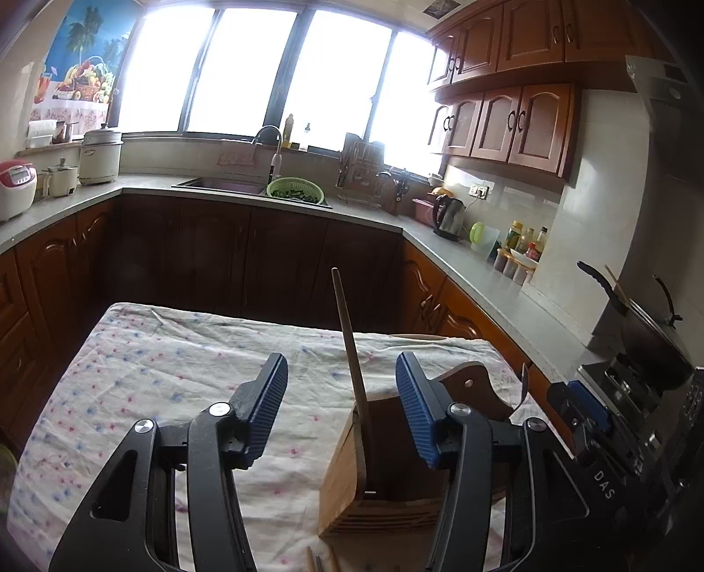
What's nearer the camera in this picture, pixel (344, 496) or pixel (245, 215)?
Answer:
pixel (344, 496)
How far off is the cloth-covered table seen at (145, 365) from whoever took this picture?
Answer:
28.6 cm
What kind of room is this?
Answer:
A home kitchen
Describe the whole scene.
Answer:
Two black gripper jaws with blue pads reach over a table covered in a pale, patterned cloth, where a brown wooden holder stands. Behind it, a counter with brown wooden cabinets runs around the room beneath bright windows. A sink, a green basin, small appliances and a wok are also in view.
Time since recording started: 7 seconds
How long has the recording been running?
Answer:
7 seconds
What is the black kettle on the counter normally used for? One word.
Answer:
Boiling
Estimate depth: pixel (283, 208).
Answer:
114.7 cm
